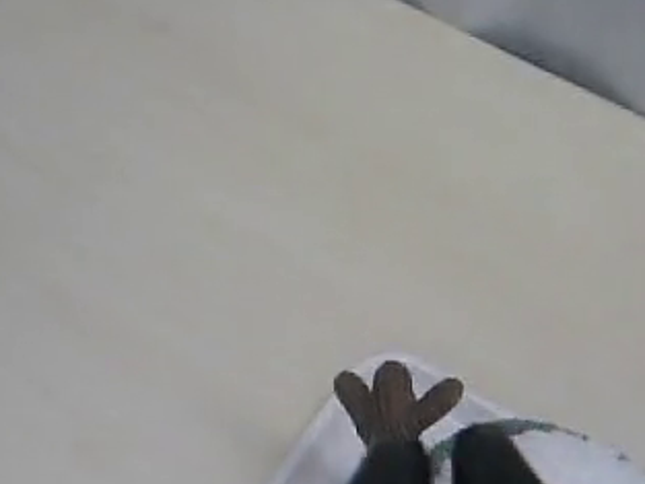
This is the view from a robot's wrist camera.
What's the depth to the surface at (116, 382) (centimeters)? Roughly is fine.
58 cm
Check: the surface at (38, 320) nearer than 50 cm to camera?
nope
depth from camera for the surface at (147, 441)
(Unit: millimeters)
564 mm
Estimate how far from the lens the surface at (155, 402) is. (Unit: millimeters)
577 mm
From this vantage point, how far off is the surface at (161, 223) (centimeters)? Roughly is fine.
65 cm
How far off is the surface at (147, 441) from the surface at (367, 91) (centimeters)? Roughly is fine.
30 cm
